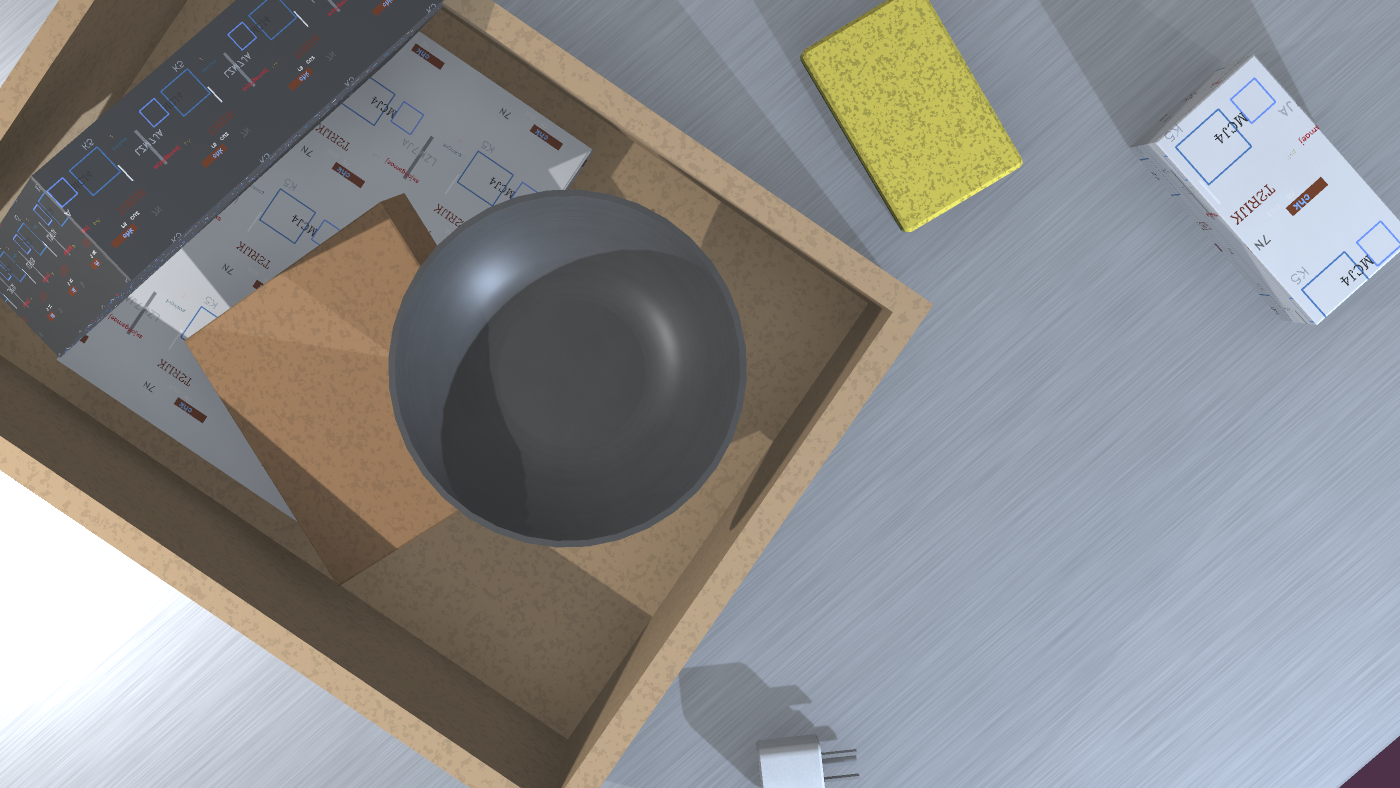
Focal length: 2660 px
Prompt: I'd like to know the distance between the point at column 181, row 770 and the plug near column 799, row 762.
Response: 0.32 m

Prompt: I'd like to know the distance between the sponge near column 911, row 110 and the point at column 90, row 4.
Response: 0.41 m

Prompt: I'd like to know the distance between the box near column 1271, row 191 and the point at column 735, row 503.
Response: 0.31 m

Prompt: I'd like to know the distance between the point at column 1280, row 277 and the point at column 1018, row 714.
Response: 0.27 m

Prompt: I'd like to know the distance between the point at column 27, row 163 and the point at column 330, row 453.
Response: 0.20 m

